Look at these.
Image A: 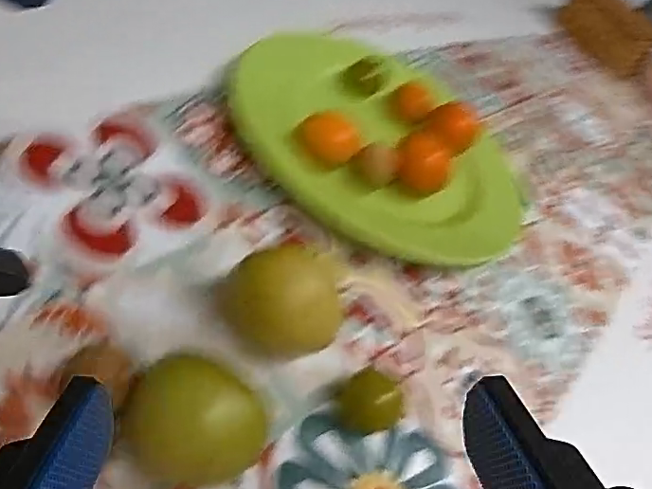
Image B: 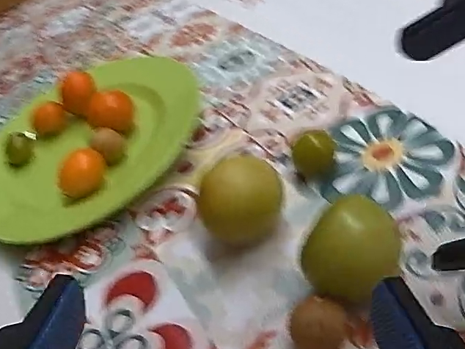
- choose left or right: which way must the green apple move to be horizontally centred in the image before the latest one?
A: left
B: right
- B
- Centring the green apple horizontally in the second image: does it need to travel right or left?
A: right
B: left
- B
